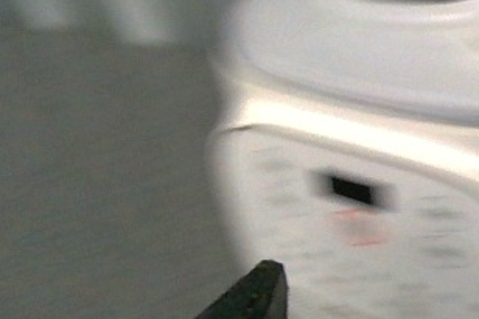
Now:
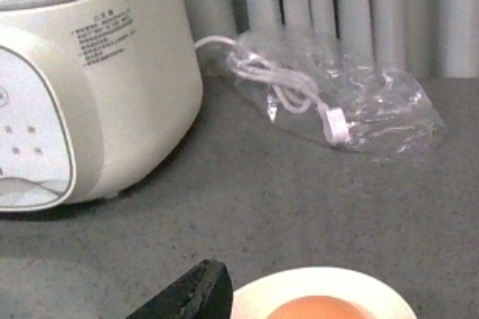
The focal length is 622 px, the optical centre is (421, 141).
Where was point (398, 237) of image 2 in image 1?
out of view
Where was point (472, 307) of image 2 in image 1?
out of view
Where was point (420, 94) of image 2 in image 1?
out of view
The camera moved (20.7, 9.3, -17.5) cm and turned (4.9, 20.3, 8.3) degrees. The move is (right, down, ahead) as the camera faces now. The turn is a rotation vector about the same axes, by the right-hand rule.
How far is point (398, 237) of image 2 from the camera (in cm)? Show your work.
Match in image 1: out of view, so can't triangulate
Estimated depth ≈ 44.9 cm
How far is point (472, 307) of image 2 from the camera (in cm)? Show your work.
Match in image 1: out of view, so can't triangulate
Estimated depth ≈ 38.9 cm
